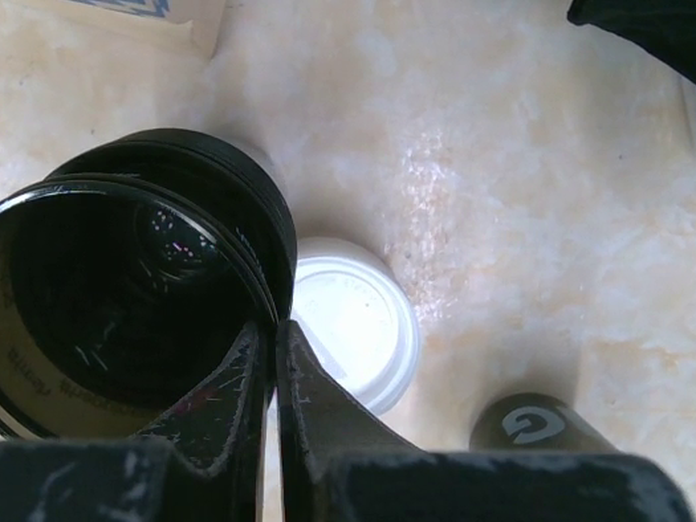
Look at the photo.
1. How far from the camera would you say pixel (663, 292) is? Measure in centimetres.
33.1 centimetres
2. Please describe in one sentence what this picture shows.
A dark gripper reaches in from the bottom of the view at the rim of a black, open, cup-like container, with a round white lidded object and a dark cylindrical object bearing a light logo also resting on a beige, marble-patterned surface.
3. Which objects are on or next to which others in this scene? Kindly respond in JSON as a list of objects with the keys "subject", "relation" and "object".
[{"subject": "round white lidded object", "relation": "next to", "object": "black open container"}, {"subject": "round white lidded object", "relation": "on", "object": "beige marble-patterned surface"}, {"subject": "dark cylindrical object with a light logo", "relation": "on", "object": "beige marble-patterned surface"}]
